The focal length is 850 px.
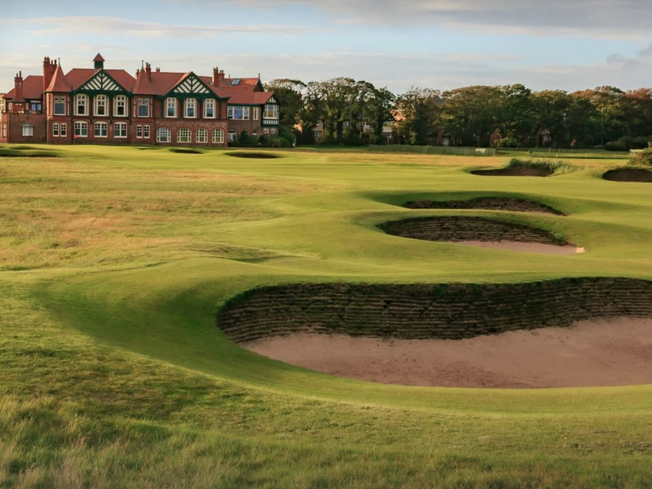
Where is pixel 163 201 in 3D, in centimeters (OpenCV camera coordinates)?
(-715, -191, 3752)

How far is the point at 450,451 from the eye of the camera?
816cm

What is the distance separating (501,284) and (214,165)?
49770mm

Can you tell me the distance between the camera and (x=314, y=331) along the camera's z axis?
16502mm

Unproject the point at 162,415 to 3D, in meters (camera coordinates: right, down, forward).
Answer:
(-1.81, 1.90, 9.46)

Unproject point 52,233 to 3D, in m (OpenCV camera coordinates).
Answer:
(-8.64, -0.35, 26.96)

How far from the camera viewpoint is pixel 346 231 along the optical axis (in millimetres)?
27168

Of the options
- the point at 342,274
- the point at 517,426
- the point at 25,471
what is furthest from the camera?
the point at 342,274

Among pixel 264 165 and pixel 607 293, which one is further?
pixel 264 165

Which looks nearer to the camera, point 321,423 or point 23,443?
point 23,443

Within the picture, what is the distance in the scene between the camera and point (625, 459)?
8.08 m

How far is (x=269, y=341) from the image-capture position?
626 inches

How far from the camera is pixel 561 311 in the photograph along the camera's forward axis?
18.7m

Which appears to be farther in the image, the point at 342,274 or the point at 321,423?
the point at 342,274

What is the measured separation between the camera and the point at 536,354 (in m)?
16.8

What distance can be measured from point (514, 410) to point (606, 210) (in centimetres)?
2899

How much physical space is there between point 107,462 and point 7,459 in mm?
843

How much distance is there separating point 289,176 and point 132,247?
32449 mm

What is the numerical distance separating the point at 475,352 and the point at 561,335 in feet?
7.86

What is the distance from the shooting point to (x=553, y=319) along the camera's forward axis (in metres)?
18.5

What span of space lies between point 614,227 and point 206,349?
821 inches

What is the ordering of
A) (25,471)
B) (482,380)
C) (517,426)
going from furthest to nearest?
1. (482,380)
2. (517,426)
3. (25,471)

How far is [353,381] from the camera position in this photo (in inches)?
510
